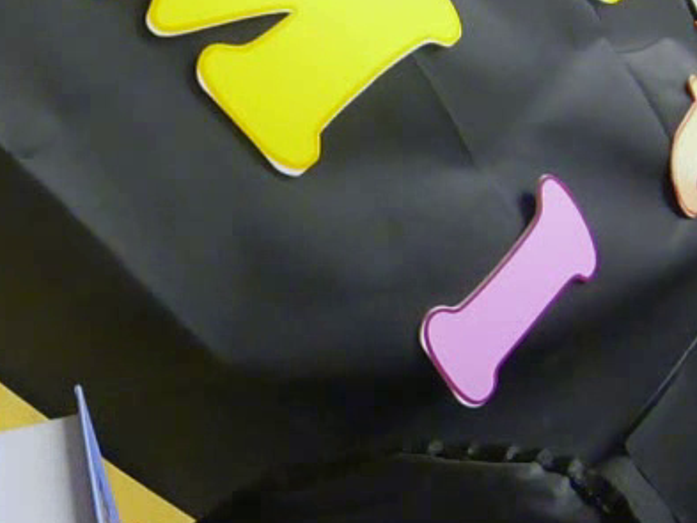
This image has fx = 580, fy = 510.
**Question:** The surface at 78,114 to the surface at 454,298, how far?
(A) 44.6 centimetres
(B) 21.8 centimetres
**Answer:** (A)

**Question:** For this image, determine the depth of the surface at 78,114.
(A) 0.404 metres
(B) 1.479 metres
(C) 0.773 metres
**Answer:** (A)

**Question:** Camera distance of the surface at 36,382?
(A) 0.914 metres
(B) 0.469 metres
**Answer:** (B)

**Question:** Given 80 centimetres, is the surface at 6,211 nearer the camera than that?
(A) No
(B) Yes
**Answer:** (B)

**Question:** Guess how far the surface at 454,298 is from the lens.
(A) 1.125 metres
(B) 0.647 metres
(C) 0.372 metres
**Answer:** (B)

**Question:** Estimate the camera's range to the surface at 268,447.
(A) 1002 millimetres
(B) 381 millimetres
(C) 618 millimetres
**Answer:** (C)

